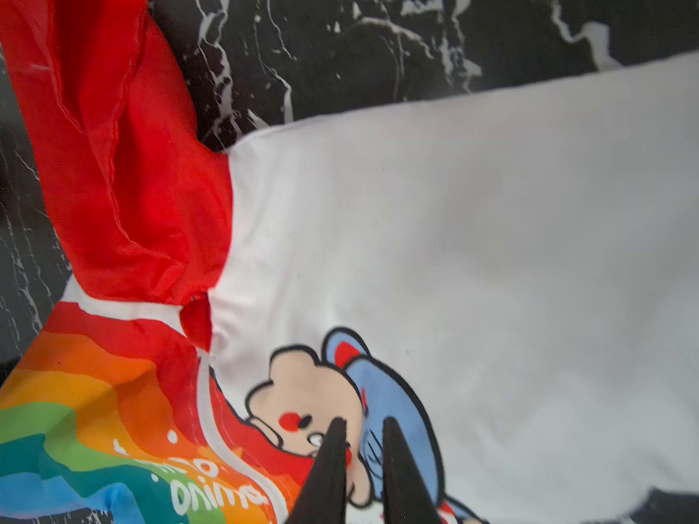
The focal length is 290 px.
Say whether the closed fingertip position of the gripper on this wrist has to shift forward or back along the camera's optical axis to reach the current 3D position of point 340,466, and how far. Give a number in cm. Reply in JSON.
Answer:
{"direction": "back", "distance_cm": 2.2}

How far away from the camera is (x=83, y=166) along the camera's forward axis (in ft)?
0.669

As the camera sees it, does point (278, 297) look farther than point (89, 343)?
No

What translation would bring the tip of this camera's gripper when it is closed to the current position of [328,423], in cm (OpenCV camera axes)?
(-1.7, 3.0, 6.5)

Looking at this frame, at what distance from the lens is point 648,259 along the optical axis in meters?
0.114

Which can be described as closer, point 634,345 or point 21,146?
point 634,345

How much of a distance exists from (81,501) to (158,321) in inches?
6.70

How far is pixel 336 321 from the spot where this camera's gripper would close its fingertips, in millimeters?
67

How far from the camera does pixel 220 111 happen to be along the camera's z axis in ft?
0.646

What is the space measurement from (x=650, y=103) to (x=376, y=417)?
174 millimetres

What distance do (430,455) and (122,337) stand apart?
0.232 metres

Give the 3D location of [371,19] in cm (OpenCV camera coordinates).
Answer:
(1.2, -11.6, 15.1)

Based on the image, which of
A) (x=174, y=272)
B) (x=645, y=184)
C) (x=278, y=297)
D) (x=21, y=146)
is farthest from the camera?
(x=21, y=146)

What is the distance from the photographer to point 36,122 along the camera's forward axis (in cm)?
20.4

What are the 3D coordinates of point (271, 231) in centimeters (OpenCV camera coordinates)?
(-4.5, -1.6, 17.4)

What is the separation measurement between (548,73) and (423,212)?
76 mm

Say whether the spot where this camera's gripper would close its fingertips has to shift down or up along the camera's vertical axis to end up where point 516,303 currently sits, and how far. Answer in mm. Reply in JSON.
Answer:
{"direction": "up", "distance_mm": 33}

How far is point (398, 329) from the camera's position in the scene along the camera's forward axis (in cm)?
14.8

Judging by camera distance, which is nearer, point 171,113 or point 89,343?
point 171,113

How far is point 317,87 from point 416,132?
63 mm

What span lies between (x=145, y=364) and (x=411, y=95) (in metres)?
0.253

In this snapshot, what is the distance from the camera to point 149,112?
186 millimetres

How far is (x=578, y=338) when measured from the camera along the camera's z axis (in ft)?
0.417

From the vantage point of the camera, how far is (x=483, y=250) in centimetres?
14.0

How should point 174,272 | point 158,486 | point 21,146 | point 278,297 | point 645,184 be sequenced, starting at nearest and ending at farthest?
point 645,184, point 278,297, point 174,272, point 158,486, point 21,146

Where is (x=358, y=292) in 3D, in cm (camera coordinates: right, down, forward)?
(0.5, 1.5, 15.4)

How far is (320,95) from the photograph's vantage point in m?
0.167
